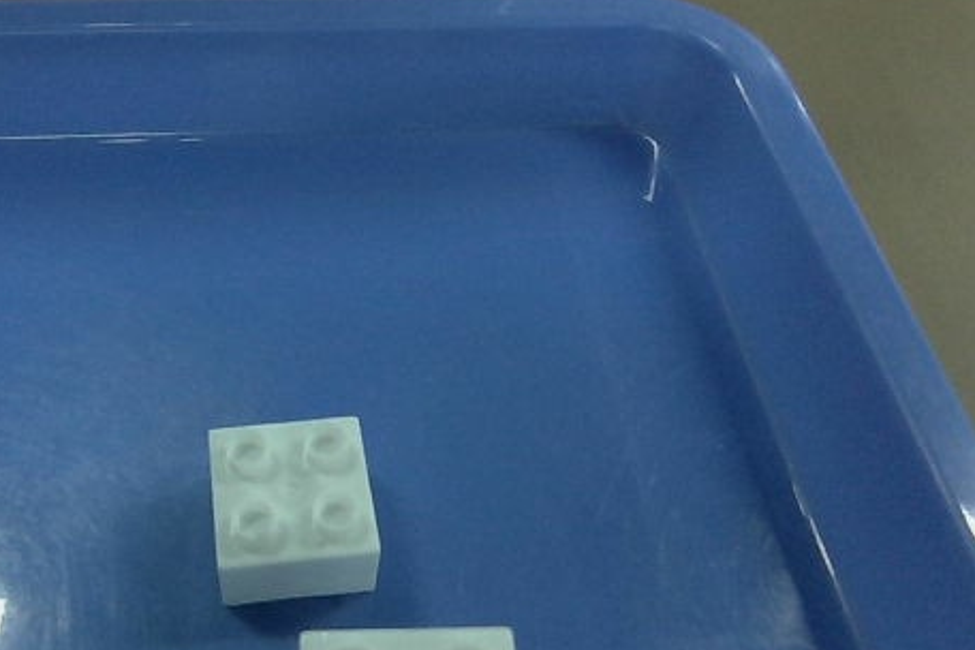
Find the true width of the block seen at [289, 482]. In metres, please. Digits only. 0.031
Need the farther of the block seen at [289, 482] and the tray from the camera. tray
